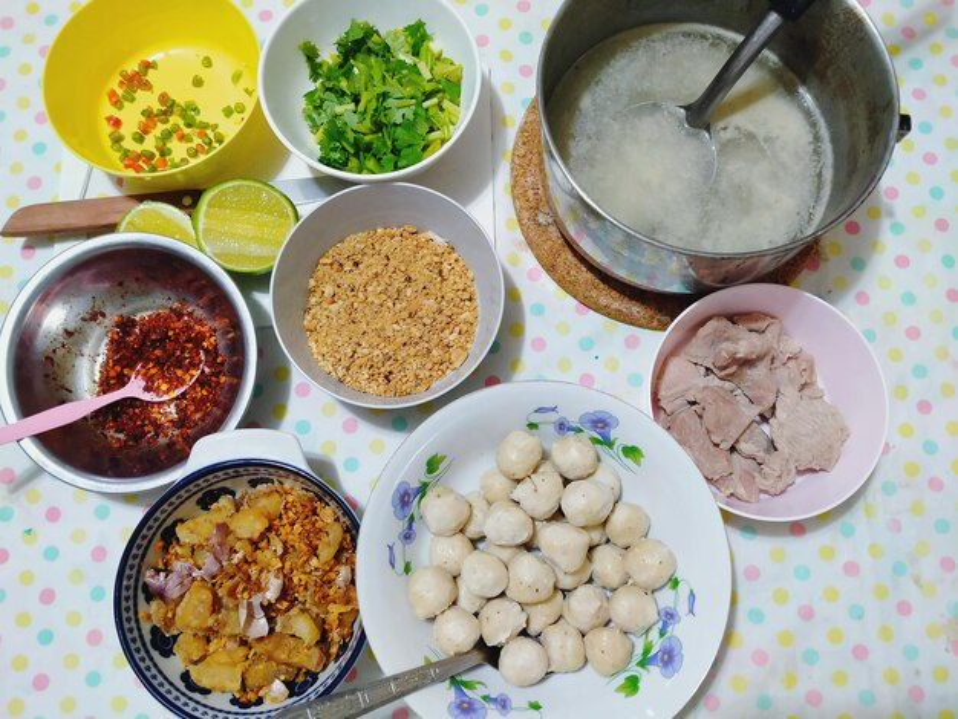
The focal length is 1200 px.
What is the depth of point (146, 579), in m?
0.567
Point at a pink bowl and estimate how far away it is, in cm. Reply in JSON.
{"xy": [836, 380], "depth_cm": 61.0}
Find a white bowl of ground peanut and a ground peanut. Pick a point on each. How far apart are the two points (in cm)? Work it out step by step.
White bowl of ground peanut: at (387, 294), depth ≈ 61.1 cm
Ground peanut: at (391, 311), depth ≈ 60.9 cm
Difference in the image plane ≈ 0.9 cm
Depth difference = 61.1 - 60.9 = 0.2 cm
Distance = √(difference in the image plane² + depth difference²) = √(0.9² + 0.2²) = 0.9 cm
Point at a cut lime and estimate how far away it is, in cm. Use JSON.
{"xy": [244, 224], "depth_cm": 60.8}
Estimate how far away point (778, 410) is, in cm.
59.9
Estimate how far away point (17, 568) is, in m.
0.609
